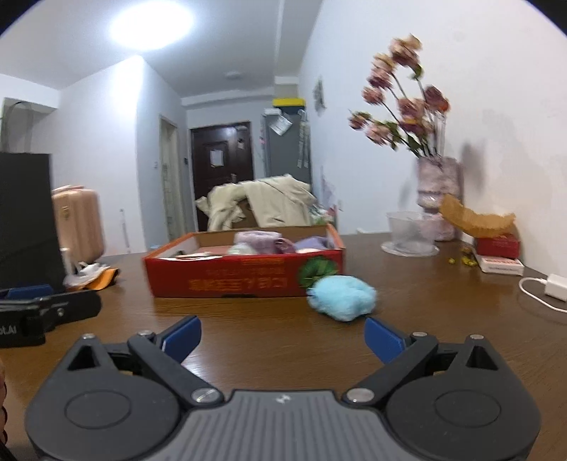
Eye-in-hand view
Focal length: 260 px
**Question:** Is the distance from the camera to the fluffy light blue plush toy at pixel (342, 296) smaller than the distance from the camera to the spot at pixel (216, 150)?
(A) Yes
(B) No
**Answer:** A

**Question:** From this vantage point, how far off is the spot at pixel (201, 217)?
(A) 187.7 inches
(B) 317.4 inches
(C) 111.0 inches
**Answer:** A

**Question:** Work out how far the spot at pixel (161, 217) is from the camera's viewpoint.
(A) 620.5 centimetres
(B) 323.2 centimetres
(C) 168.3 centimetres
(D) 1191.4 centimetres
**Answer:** B

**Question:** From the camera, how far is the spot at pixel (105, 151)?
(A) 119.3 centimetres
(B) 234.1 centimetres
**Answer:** B

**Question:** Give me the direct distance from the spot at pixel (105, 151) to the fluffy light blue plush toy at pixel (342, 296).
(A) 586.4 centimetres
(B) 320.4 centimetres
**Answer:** B

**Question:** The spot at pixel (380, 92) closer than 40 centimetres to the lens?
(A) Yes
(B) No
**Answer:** B

